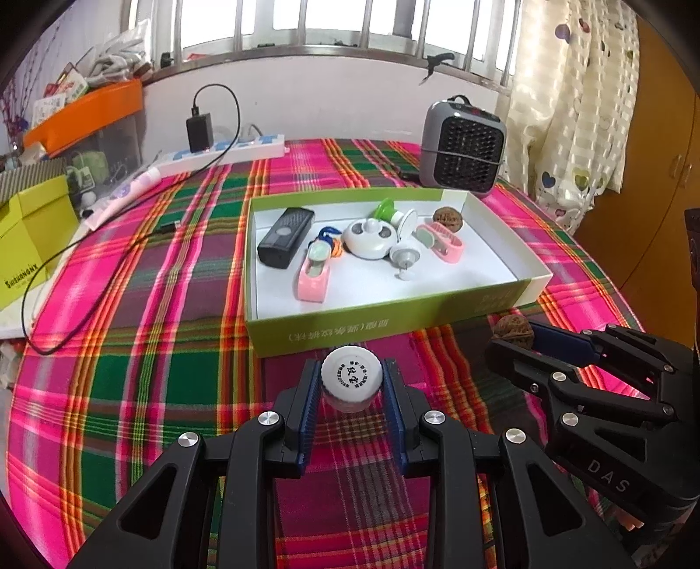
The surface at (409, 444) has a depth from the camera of 2.8 inches.
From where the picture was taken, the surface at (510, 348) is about 4.7 inches away.
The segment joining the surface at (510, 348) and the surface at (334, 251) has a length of 5.9 inches.
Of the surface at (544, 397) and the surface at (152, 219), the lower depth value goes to the surface at (544, 397).
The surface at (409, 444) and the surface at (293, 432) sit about 1.4 inches from each other.
